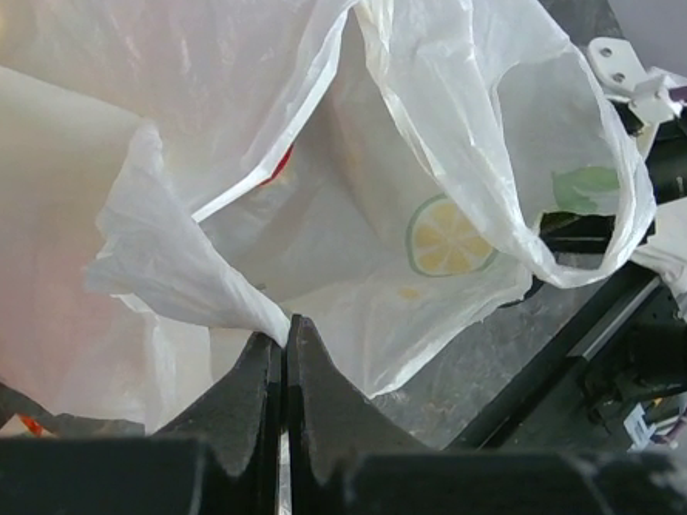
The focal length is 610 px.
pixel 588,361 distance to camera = 63.7 centimeters.
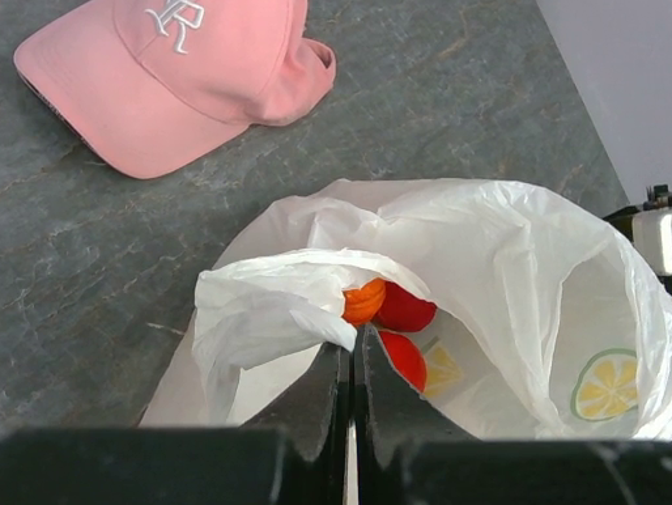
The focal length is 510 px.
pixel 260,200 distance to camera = 48.6 centimeters.
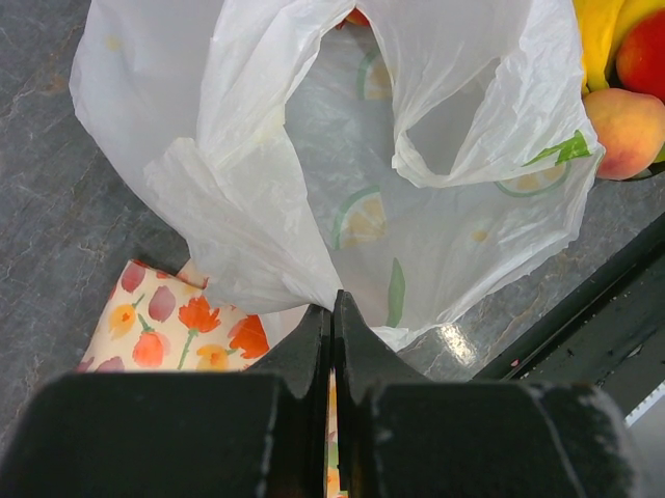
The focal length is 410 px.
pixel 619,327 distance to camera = 44.1 centimeters.
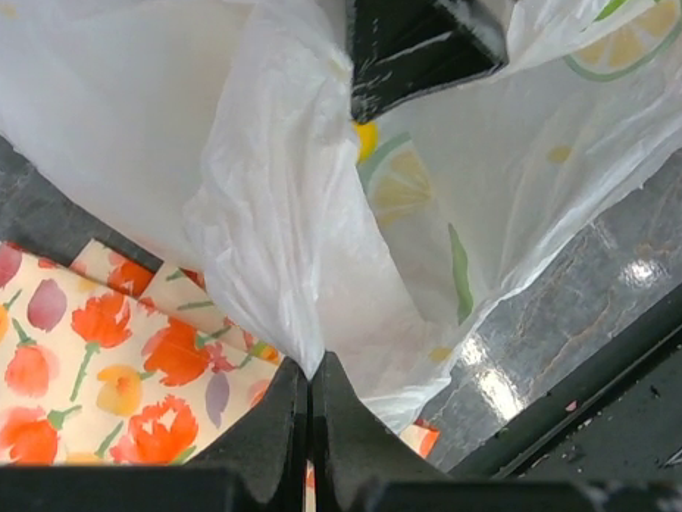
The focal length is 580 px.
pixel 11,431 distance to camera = 29.9 centimeters.
